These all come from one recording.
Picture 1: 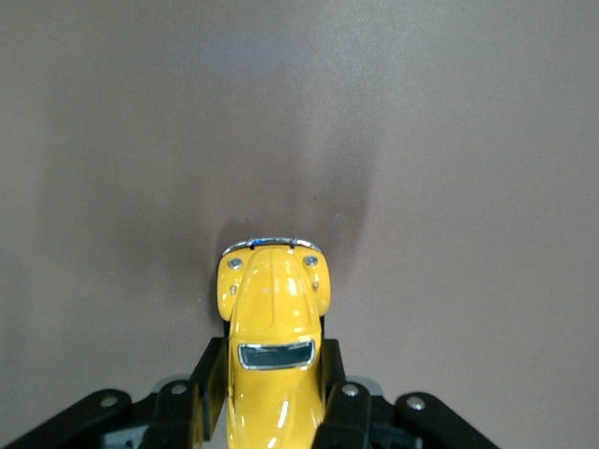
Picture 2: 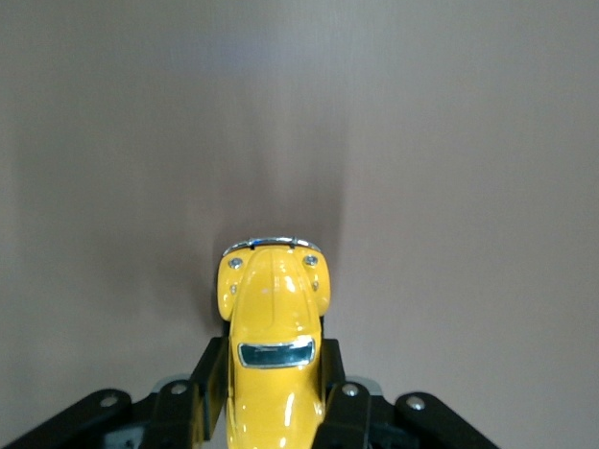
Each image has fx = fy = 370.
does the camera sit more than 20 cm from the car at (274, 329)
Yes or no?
No
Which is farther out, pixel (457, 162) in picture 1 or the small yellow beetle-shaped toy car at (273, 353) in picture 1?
pixel (457, 162) in picture 1
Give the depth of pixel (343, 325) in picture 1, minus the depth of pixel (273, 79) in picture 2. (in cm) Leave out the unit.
2.5
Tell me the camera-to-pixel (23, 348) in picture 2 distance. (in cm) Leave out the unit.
14.5
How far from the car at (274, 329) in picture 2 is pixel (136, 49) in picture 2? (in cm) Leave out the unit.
11.4
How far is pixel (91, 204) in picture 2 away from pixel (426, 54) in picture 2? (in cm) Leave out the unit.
14.7
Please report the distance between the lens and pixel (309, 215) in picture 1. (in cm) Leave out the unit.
15.8
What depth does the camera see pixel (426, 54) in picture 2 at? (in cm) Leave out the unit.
15.2
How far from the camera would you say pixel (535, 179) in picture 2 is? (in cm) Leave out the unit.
16.8
